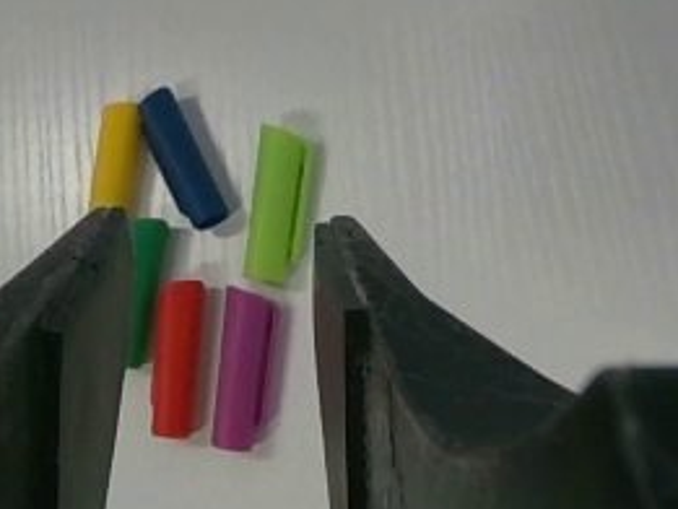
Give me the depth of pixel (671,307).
About 24.3 cm

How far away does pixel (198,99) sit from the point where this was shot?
About 29.3 cm

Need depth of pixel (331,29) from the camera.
About 28.0 cm

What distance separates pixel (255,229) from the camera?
About 27.4 cm

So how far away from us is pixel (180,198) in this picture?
About 28.3 cm

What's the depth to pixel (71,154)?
About 30.6 cm

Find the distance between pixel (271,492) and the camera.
About 27.3 cm

